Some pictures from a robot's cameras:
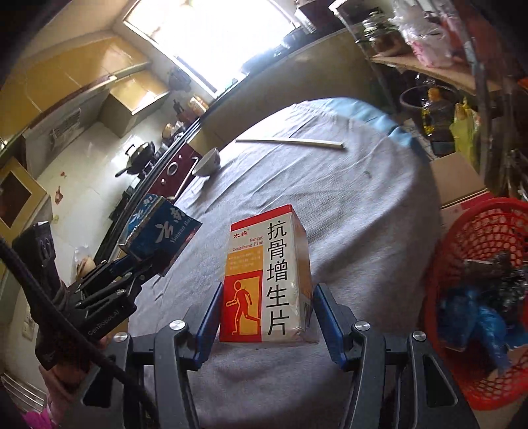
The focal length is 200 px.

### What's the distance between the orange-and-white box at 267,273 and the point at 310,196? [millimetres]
Approximately 190 millimetres

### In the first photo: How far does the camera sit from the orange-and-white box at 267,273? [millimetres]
Approximately 107 millimetres

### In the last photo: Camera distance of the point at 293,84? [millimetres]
Approximately 1160 millimetres

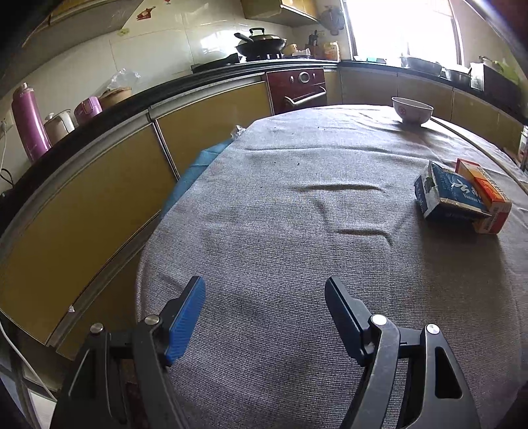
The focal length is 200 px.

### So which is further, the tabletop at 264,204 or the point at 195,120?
The point at 195,120

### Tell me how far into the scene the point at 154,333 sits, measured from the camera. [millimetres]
Approximately 65 millimetres

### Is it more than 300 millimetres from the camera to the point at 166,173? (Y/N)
Y

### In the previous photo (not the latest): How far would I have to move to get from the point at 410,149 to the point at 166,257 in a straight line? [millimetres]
Approximately 290 millimetres

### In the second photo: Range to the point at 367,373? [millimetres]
Approximately 48 millimetres

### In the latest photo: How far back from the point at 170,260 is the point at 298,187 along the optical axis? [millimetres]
Approximately 48 millimetres

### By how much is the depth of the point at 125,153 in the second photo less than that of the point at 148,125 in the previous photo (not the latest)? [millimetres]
1307 millimetres

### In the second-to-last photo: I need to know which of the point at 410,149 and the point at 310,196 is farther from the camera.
The point at 310,196

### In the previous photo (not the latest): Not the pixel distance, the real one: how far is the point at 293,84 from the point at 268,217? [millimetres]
Approximately 1483 millimetres

